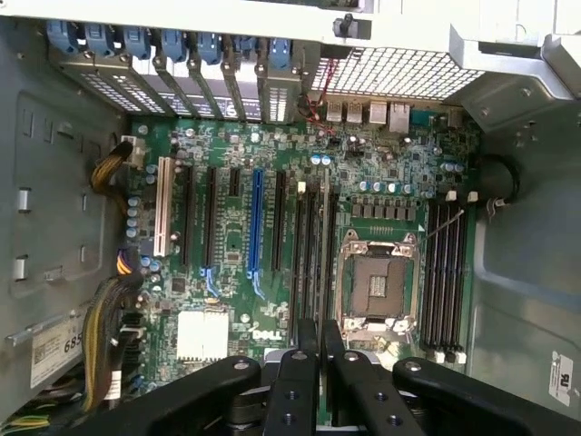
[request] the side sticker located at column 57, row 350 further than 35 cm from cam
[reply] No
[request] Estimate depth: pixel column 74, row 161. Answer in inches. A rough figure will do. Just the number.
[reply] 10
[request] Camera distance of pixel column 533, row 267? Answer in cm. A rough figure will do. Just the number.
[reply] 27
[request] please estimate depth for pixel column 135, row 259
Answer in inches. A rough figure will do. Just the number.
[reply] 12
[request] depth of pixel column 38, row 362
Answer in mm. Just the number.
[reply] 221
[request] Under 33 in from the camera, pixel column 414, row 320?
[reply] Yes
